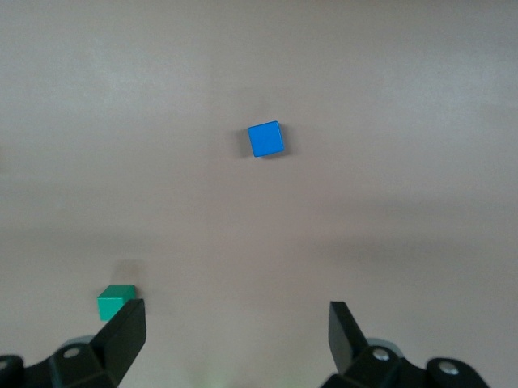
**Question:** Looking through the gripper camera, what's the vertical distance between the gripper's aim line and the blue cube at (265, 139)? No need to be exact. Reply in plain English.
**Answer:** For the arm to point straight at the blue cube at (265, 139), its up/down shift in the gripper's own frame is 0.11 m up.

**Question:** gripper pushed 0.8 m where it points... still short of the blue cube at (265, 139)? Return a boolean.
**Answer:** false

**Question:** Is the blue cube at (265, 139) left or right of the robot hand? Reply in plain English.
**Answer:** For alignment with the blue cube at (265, 139), the direction of travel is right.

